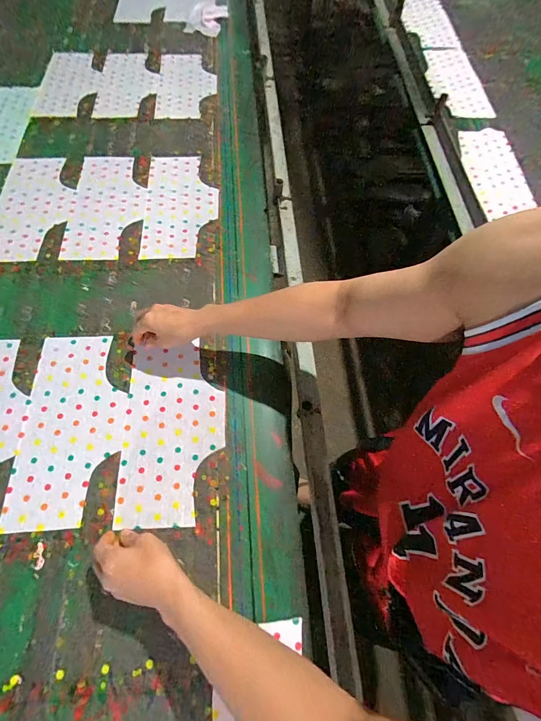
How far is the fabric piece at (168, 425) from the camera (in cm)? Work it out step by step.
Edges: (188, 344), (164, 528)
Physical size ≈ 31.4 cm
Apparent size = √((188 − 164)² + (528 − 344)²) = 186 px
Focal length ≈ 340 px
Depth = focal length × physical size / apparent size = 340 × 31.4 / 186 = 57.4 cm
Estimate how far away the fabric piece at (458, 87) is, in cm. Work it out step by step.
Edges: (423, 51), (495, 116)
Physical size ≈ 28.2 cm
Apparent size = √((495 − 423)² + (116 − 51)²) = 97 px
Depth = focal length × physical size / apparent size = 340 × 28.2 / 97 = 98.8 cm
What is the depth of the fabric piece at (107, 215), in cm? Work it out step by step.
Edges: (119, 157), (95, 260)
Physical size ≈ 24.3 cm
Apparent size = √((119 − 95)² + (260 − 157)²) = 106 px
Depth = focal length × physical size / apparent size = 340 × 24.3 / 106 = 77.9 cm
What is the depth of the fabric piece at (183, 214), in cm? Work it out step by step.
Edges: (178, 156), (178, 259)
Physical size ≈ 23.7 cm
Apparent size = 259 − 156 = 103 px
Depth = focal length × physical size / apparent size = 340 × 23.7 / 103 = 78.2 cm
